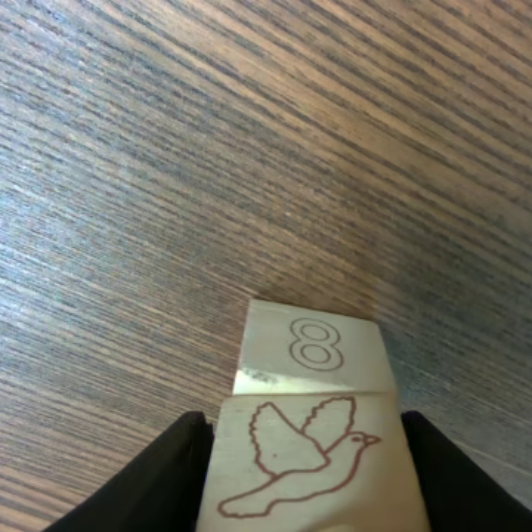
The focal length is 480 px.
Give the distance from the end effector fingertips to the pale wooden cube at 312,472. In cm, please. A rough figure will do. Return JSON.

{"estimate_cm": 3}

